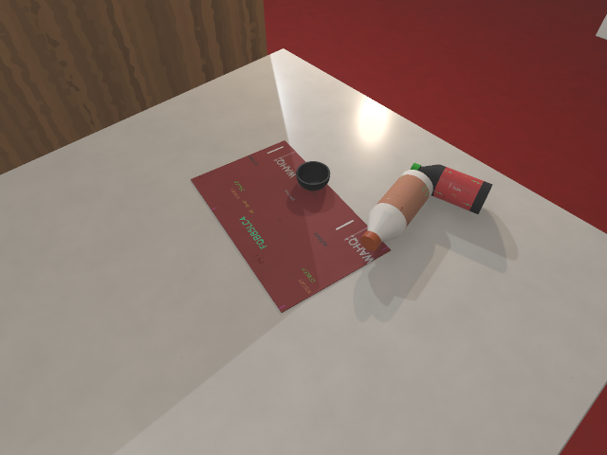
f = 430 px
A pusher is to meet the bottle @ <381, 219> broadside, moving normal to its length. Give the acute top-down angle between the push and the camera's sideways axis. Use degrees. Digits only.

37

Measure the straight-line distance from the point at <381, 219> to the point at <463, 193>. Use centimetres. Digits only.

16.1

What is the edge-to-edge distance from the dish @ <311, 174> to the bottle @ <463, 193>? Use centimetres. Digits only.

14.0

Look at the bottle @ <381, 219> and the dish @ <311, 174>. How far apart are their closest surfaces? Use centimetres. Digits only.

10.5

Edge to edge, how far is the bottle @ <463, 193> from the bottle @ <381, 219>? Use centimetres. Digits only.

0.6

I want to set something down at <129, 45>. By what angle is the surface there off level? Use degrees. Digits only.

90

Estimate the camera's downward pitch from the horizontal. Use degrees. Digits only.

50

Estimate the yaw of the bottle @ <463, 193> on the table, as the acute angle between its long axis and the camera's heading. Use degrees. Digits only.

57

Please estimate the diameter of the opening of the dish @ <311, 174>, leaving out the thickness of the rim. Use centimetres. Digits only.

5.7

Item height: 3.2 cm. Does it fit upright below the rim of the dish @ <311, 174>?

no

